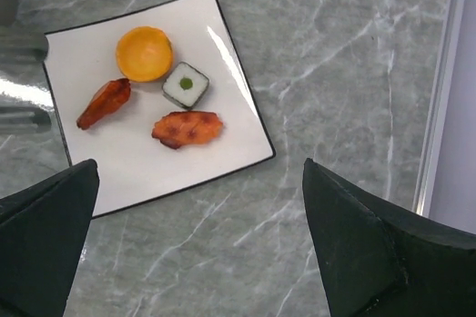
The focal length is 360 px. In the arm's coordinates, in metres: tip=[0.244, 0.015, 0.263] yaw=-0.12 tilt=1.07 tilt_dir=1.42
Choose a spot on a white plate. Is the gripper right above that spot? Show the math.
White plate: at (140, 171)
Going straight down, the gripper lands at: (198, 183)
Error right in the image ≈ -0.063 m
Error up in the image ≈ 0.014 m
Image right, in the arm's axes = (cos(yaw), sin(yaw)) = (cos(-0.12), sin(-0.12)) = (0.993, -0.120)
Image up, in the arm's axes = (-sin(yaw), cos(yaw)) = (0.120, 0.993)
Move = error right * image right + error up * image up = -0.063 * (0.993, -0.120) + 0.014 * (0.120, 0.993) = (-0.061, 0.021) m
New position = tip + move = (0.244, 0.015) + (-0.061, 0.021) = (0.183, 0.036) m
Distance to move = sqrt((-0.061)^2 + 0.021^2) = 0.065 m
Lined up (within 0.02 m)? 0.065 >= 0.02, so no
